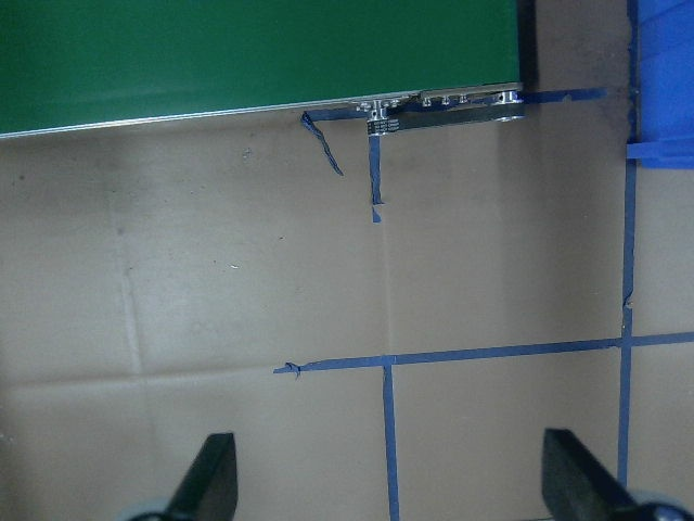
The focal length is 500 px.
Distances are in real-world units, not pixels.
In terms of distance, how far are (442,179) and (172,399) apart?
343 millimetres

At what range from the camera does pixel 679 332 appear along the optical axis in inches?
19.61

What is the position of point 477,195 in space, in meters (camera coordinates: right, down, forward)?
(0.120, -0.061, 0.473)

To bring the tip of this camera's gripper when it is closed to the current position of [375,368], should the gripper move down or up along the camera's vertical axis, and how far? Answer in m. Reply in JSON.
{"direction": "down", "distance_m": 0.050}

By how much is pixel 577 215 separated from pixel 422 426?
0.257m

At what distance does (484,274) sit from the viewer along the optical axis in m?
0.486

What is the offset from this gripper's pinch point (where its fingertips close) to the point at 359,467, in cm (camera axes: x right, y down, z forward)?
(-0.1, 15.6, 36.2)

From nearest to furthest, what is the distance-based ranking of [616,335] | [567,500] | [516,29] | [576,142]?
[567,500], [516,29], [576,142], [616,335]

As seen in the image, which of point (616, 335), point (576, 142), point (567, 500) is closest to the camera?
point (567, 500)

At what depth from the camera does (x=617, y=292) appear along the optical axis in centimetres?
49.0

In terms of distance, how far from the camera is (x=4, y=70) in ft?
1.272

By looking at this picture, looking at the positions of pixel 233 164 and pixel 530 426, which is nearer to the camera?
pixel 233 164

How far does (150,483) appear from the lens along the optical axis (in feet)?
1.719

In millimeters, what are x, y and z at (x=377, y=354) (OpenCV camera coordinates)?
(28, 93, 500)

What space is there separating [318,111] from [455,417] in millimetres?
329

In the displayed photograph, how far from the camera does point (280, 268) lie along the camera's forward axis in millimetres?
484

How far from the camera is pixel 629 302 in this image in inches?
19.39

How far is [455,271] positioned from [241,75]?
0.260 m

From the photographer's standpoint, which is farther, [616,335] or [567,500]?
[616,335]

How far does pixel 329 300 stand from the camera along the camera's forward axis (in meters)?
0.490

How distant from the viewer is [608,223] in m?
0.478

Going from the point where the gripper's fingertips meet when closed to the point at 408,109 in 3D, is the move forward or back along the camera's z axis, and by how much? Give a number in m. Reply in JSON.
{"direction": "forward", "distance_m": 0.249}

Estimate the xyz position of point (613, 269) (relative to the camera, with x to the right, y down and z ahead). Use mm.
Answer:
(255, 9, 486)

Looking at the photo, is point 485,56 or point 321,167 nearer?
point 485,56

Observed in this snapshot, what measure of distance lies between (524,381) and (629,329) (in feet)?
0.377

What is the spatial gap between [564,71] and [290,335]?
354mm

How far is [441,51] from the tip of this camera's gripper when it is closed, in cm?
31.6
